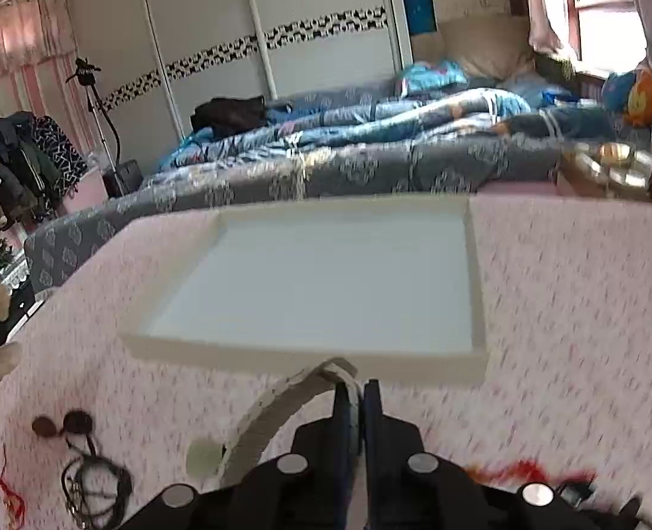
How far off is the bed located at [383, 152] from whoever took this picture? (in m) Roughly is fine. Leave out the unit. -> 0.80
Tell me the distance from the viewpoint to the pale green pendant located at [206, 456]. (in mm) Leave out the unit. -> 218
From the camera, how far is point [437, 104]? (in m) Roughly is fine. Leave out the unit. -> 1.28
